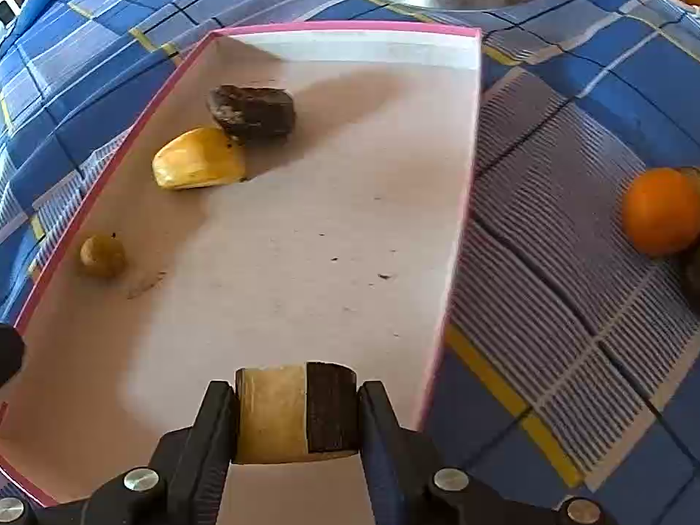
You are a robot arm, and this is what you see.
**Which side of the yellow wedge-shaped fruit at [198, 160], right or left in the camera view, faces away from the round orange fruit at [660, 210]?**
left

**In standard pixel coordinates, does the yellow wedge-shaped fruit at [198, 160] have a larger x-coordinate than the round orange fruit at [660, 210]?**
no

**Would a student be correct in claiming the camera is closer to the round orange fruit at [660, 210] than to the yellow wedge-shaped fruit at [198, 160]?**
yes

